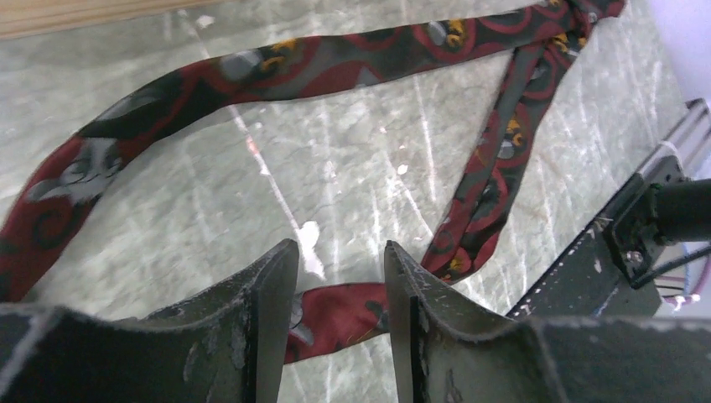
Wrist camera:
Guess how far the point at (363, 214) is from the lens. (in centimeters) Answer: 22.1 cm
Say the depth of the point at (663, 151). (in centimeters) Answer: 44.7 cm
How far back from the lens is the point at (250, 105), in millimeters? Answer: 195 mm
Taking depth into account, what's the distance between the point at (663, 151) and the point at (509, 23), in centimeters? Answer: 30.2 cm
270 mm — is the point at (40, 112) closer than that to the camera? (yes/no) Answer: yes
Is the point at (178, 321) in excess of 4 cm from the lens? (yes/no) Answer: yes
